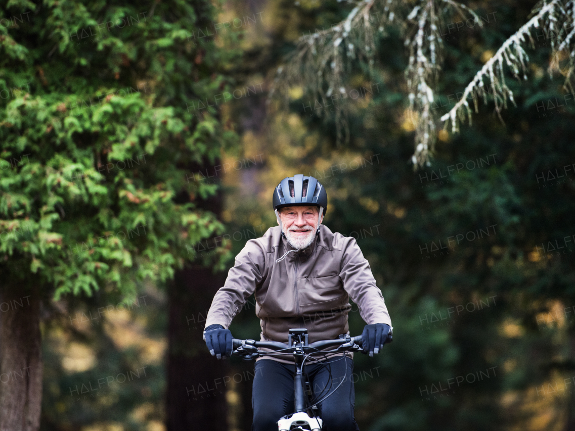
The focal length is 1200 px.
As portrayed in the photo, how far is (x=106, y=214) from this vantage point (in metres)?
11.9

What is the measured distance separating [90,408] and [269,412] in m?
22.1

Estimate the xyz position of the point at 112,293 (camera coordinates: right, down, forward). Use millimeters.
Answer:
(-1873, 831, 12816)

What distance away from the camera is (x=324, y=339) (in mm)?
7967

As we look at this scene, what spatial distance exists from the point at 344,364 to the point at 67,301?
8.73 metres

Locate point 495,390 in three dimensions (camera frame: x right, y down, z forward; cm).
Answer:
(609, 511, 3497)

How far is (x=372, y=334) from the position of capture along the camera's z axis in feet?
22.3

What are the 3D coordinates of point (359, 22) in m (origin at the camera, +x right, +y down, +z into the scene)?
(0.90, -2.40, 14.87)

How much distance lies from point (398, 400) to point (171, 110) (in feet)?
75.5

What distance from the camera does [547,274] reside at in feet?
54.4

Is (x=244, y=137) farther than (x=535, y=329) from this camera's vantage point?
Yes

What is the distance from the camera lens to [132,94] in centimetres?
1203

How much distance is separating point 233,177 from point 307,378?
27227 mm

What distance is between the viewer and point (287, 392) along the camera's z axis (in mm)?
7578

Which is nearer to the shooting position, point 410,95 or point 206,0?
point 410,95

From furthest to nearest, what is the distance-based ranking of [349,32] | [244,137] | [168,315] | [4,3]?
[244,137], [168,315], [349,32], [4,3]

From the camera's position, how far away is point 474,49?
1797 cm

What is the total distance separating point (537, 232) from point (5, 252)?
8.98m

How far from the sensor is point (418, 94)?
11902mm

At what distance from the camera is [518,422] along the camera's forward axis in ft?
145

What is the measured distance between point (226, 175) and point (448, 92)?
1651cm

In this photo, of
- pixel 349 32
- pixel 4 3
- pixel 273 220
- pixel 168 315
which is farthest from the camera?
pixel 273 220

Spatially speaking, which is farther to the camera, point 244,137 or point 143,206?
point 244,137
